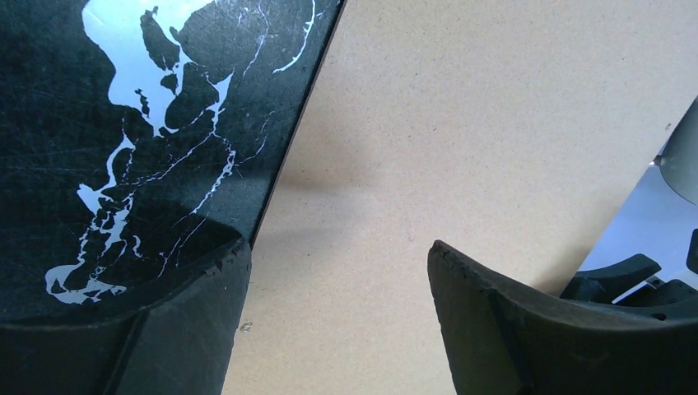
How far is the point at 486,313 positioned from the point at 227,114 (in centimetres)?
9.7

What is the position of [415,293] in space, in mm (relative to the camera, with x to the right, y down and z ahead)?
(45, 57, 218)

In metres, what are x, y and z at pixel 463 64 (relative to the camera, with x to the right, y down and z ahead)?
(0.055, -0.062, 0.162)

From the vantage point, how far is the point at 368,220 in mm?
175

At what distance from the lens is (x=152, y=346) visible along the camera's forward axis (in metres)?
0.074

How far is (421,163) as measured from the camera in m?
0.175

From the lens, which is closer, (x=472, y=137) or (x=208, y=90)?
(x=208, y=90)

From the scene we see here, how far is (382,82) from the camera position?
0.144 m

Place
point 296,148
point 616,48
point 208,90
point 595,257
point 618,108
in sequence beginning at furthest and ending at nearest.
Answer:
point 595,257, point 618,108, point 616,48, point 296,148, point 208,90

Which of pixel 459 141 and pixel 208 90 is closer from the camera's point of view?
pixel 208 90

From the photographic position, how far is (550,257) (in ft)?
0.951

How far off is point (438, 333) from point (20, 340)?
245 mm

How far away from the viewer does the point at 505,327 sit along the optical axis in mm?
78

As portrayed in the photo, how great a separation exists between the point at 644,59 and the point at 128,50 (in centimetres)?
30.0

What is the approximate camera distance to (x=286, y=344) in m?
0.184

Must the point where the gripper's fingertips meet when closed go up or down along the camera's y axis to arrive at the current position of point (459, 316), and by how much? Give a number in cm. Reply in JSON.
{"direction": "down", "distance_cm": 1.7}

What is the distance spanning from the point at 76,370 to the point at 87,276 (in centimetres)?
7.3

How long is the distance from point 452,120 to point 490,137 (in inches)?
1.30

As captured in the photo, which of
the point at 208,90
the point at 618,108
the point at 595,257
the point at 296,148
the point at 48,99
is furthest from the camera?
the point at 595,257

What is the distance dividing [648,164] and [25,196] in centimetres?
41.9

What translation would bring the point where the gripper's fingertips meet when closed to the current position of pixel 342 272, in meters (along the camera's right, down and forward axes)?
(0.002, 0.019, 0.032)

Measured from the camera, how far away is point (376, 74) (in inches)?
5.56

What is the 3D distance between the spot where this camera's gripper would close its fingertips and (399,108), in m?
0.064

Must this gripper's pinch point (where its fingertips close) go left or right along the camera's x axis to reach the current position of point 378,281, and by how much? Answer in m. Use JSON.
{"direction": "right", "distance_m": 0.022}

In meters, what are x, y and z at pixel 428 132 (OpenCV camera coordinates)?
(0.041, -0.032, 0.169)

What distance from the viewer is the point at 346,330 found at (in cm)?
20.2

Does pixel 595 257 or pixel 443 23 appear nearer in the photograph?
pixel 443 23
